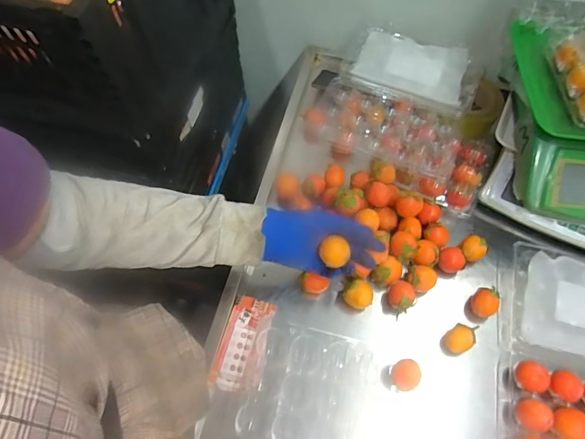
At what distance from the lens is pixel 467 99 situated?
0.655 metres

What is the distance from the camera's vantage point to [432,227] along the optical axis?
1.945 ft

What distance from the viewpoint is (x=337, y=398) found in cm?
49.7

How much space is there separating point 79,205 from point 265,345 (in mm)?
276

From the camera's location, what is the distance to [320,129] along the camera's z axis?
678mm

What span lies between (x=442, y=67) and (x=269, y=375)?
59.7cm

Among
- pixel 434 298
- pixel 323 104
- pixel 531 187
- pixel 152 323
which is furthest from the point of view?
pixel 323 104

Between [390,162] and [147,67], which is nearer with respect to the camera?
[147,67]

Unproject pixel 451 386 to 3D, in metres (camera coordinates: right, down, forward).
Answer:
(0.224, 0.235, 0.533)

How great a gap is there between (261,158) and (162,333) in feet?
2.503

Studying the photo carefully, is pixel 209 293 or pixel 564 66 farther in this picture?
pixel 209 293

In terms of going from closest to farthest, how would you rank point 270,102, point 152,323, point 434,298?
point 152,323 < point 434,298 < point 270,102

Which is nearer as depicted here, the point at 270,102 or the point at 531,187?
the point at 531,187

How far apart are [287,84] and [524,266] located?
697 mm

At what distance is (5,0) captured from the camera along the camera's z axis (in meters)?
0.398

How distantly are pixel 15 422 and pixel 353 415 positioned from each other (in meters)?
0.385

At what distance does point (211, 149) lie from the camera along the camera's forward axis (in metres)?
0.815

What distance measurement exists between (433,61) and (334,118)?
22.3 centimetres

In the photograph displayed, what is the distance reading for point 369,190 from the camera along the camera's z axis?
1.967 feet

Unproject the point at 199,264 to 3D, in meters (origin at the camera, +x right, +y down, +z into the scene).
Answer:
(-0.103, 0.050, 0.447)

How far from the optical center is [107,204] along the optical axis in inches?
15.72

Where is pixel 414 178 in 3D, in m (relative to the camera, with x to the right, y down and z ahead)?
(0.204, -0.069, 0.636)

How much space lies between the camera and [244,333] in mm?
534
